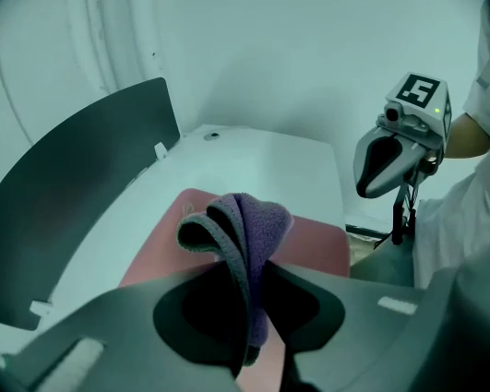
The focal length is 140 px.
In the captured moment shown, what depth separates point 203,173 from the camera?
1.270ft

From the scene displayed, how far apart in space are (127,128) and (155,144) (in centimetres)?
11.4

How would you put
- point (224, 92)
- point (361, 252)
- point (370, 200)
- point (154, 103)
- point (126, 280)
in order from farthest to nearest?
point (361, 252) > point (370, 200) > point (224, 92) > point (154, 103) > point (126, 280)

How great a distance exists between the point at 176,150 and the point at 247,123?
0.34 metres

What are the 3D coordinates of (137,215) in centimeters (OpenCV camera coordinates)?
(-26.5, 4.8, 29.4)

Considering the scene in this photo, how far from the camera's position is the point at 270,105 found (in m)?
0.52

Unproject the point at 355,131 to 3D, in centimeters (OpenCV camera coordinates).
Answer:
(48.0, -28.1, 48.1)

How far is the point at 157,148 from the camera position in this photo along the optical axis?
0.41 meters

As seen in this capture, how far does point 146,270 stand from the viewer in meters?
0.21

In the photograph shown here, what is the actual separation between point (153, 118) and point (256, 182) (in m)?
0.38

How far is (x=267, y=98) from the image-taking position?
49.6 centimetres

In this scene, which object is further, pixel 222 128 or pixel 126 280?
pixel 222 128

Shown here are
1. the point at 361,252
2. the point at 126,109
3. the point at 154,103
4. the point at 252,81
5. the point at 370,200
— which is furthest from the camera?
the point at 361,252

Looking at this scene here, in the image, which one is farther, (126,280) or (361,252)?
(361,252)

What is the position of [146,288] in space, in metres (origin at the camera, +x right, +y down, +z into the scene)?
(-0.043, 0.041, 0.046)

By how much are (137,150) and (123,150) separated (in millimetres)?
46

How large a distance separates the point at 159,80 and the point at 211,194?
39.4 centimetres

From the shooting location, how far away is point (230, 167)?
40.2cm

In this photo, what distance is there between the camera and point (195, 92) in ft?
1.77

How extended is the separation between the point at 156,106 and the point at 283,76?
453mm

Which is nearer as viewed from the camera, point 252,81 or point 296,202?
point 296,202

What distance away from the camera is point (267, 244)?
99 millimetres

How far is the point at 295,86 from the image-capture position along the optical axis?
43.5 cm
